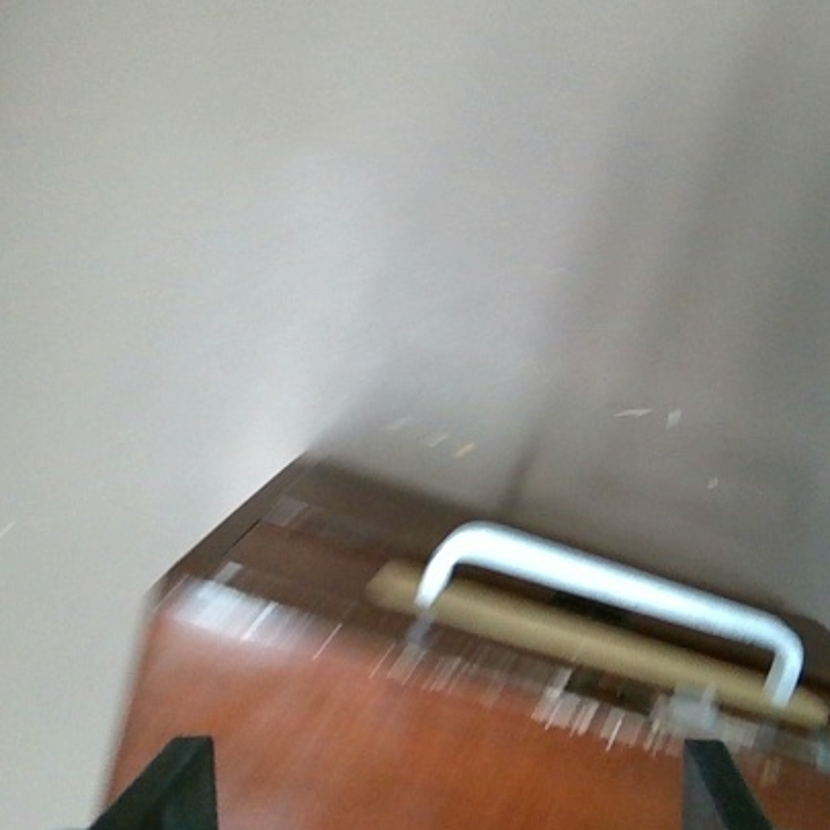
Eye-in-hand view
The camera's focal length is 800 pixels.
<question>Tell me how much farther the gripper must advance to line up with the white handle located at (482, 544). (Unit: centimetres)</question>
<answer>16.5</answer>
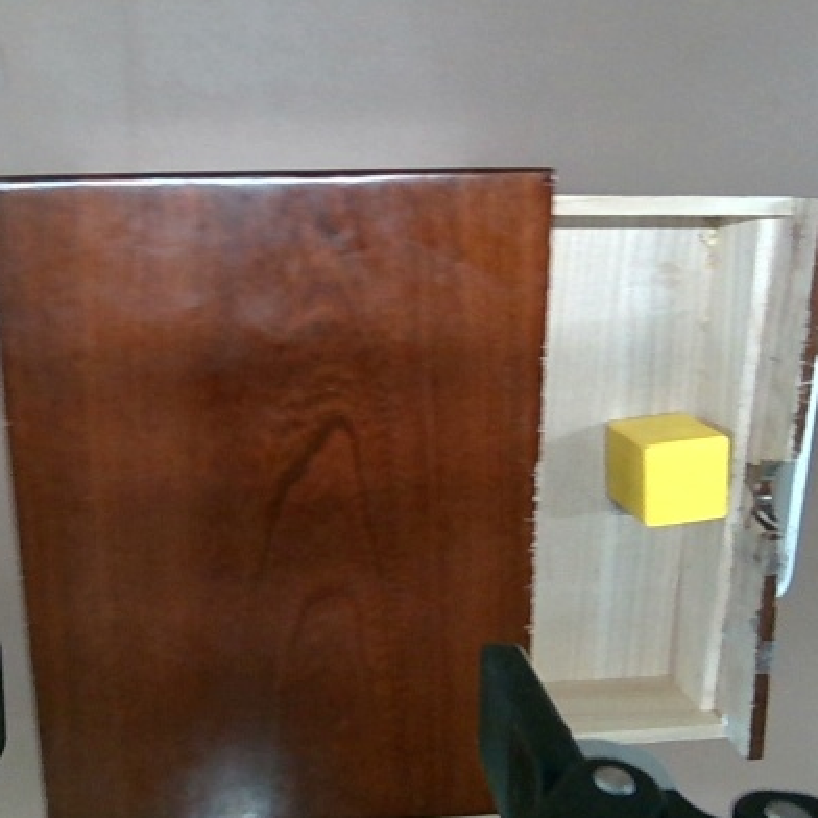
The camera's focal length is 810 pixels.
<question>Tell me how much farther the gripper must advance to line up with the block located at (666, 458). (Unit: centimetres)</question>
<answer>28.2</answer>
